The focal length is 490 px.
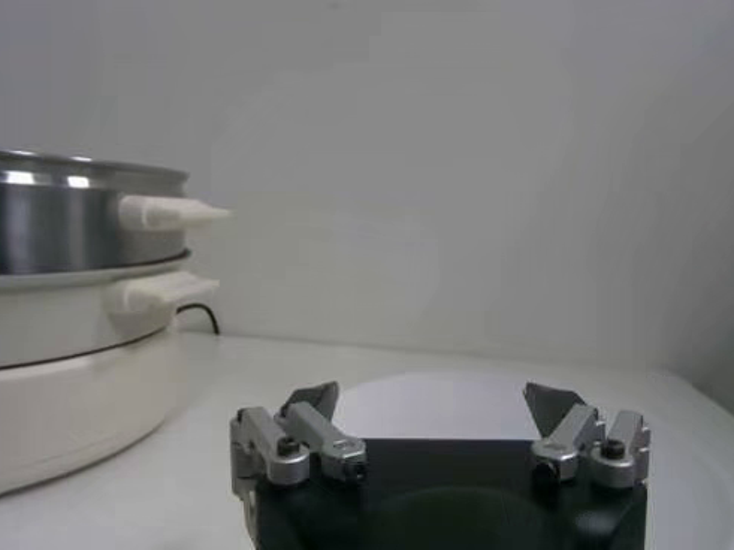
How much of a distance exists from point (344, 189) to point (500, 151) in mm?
218

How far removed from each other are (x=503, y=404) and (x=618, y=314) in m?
0.270

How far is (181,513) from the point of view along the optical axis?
0.331 meters

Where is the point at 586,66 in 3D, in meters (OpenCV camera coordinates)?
(0.288, -0.273, 0.616)

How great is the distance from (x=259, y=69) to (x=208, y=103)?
0.086 m

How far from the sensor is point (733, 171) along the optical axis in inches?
23.94

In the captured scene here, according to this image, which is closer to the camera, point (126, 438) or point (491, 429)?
point (126, 438)

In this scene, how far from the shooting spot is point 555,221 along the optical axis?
2.133 feet

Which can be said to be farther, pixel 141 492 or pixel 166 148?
pixel 166 148

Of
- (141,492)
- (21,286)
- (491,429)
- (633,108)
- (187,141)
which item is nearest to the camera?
(21,286)

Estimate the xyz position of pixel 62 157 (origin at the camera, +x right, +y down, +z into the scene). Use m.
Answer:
(-0.189, -0.073, 0.321)

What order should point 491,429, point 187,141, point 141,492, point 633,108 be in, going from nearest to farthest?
point 141,492
point 491,429
point 633,108
point 187,141

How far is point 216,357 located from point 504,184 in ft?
1.443

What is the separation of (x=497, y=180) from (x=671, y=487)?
42.7cm

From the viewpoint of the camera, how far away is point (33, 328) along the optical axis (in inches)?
12.65

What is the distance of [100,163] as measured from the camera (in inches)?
13.44

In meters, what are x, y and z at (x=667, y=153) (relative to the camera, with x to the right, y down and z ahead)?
(0.401, -0.163, 0.617)

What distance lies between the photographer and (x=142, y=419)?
0.393 m

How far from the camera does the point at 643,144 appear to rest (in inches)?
24.40

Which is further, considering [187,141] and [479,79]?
[187,141]

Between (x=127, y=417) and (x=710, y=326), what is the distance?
709 mm

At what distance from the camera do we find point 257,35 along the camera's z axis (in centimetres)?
67.5

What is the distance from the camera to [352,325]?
710mm
